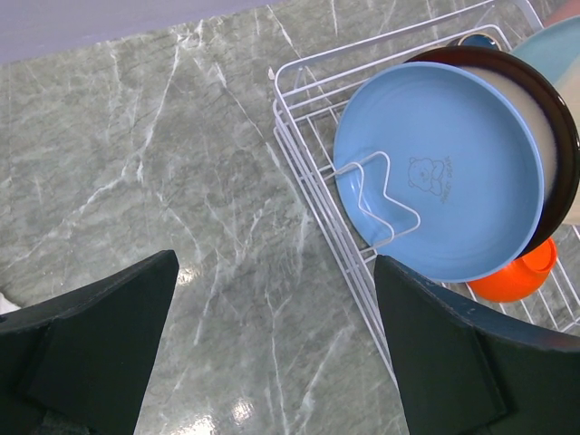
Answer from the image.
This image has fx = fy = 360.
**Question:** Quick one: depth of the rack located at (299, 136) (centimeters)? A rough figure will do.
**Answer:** 29 cm from the camera.

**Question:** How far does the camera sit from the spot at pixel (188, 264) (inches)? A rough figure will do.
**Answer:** Looks like 14 in.

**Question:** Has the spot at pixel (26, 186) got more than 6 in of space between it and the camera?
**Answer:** yep

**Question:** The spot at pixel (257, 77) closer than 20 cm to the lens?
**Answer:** nope

